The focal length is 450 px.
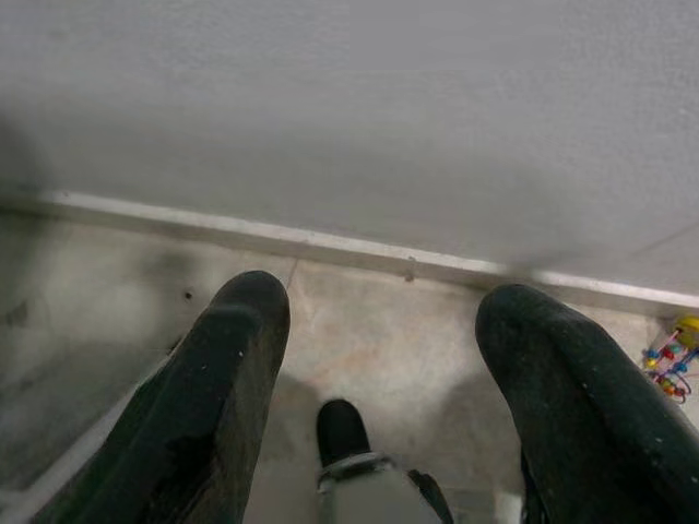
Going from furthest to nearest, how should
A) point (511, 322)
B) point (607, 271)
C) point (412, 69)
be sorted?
1. point (607, 271)
2. point (412, 69)
3. point (511, 322)

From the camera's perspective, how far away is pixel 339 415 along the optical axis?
1.984ft

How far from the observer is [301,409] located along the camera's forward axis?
642 mm

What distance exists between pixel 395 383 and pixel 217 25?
0.524 metres

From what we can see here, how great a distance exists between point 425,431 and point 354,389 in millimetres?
119

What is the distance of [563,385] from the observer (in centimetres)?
6.9

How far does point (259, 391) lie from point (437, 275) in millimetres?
598

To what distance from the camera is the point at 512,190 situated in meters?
0.389

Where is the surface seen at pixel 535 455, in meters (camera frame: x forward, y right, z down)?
(0.081, 0.033, 0.036)

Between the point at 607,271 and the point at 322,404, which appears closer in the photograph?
the point at 607,271

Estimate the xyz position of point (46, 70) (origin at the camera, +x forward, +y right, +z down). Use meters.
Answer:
(0.334, -0.232, -0.144)

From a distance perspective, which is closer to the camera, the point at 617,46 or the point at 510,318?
the point at 510,318

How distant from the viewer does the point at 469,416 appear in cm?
64.6

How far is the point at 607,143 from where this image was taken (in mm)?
306

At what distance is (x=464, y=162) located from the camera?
1.179 feet

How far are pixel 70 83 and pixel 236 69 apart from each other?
0.497ft

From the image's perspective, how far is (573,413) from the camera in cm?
6.6

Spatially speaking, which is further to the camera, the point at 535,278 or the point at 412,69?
the point at 535,278

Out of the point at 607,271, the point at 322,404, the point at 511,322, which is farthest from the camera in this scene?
the point at 322,404

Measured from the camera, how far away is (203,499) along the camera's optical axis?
5.8 centimetres

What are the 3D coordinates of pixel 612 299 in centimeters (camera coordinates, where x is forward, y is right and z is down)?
(61.8, 36.1, 5.4)

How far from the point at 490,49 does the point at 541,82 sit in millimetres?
41

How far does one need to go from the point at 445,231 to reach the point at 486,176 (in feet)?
0.508
